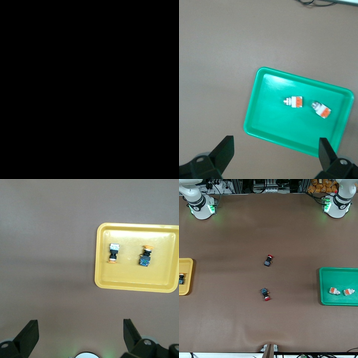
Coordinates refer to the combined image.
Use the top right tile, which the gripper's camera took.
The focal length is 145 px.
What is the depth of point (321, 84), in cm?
47.7
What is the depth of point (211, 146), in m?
0.568
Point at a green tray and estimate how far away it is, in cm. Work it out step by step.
Position in the image: (273, 119)
Opposite edges: (249, 101), (345, 126)
Size in pixels = √((345 - 249)² + (126 - 101)²) = 99 px
True size ≈ 33.7 cm
Distance = focal length · true size / size in pixels = 145 · 33.7 / 99 = 49.4 cm
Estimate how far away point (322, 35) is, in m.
0.491
